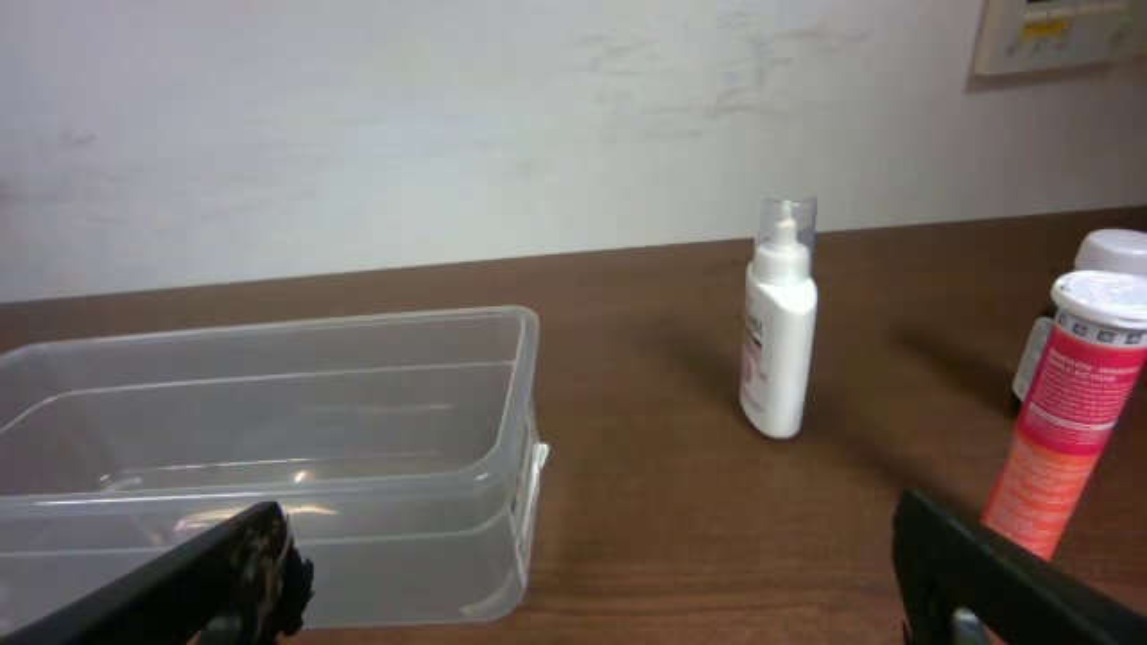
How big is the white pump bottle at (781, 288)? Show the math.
True size ≈ 13.7 cm
Opposite edges: (774, 436), (786, 200)
Size in the image = sqrt((786 - 774)^2 + (436 - 200)^2) = 236 px
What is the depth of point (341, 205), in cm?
61.7
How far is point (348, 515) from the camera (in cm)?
23.4
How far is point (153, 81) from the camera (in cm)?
56.2
